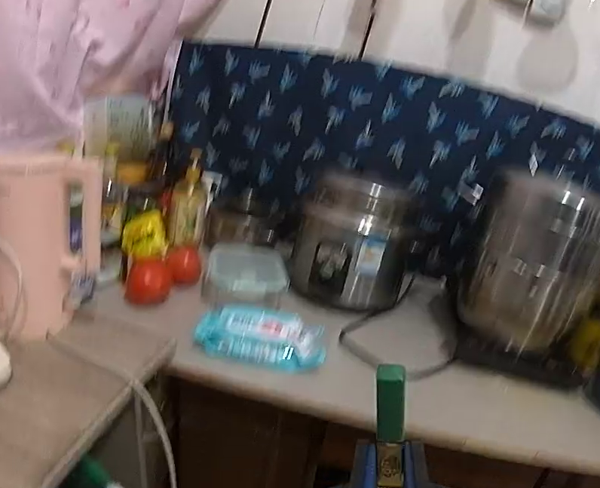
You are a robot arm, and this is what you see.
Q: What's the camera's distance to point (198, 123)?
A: I'd say 47.6 in.
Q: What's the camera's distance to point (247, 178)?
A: I'd say 48.4 in.
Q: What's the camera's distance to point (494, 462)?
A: I'd say 27.5 in.
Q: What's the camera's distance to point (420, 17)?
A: I'd say 43.4 in.
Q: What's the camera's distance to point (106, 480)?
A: I'd say 25.6 in.
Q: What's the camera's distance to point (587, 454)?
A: I'd say 22.6 in.
